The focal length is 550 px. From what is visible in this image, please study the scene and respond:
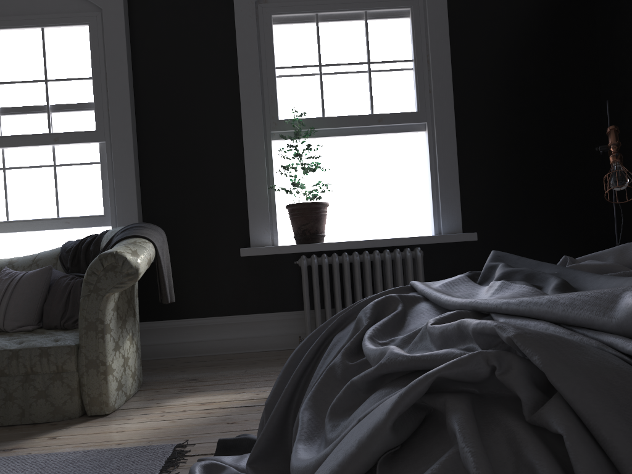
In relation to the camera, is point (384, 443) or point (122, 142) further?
point (122, 142)

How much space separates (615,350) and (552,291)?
0.64 metres

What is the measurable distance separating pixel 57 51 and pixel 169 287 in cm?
245

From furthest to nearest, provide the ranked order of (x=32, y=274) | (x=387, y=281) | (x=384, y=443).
(x=387, y=281), (x=32, y=274), (x=384, y=443)

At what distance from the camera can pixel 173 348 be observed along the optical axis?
4757mm

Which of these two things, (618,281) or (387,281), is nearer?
(618,281)

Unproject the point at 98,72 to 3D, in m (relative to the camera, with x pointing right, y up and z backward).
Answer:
(-1.85, 1.49, -4.66)

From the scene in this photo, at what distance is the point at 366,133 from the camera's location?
481cm

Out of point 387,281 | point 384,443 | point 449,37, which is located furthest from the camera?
point 449,37

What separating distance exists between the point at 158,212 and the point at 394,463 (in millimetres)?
4232

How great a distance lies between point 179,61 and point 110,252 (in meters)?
2.37

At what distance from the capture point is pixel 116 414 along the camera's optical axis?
124 inches

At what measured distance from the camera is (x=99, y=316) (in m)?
3.12

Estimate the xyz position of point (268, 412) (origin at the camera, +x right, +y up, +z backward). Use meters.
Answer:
(-0.19, -0.64, -2.13)

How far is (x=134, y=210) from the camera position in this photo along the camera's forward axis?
4648 millimetres

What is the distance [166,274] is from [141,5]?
264 cm

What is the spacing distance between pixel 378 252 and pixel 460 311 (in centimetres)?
313

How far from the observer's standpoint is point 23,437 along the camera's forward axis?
2.85m

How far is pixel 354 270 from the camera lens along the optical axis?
4583mm

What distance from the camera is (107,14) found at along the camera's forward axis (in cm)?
464

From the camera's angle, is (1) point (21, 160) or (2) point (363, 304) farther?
(1) point (21, 160)

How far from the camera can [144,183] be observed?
15.7 ft

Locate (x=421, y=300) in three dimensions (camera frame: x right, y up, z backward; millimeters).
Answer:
(367, -181, -1898)
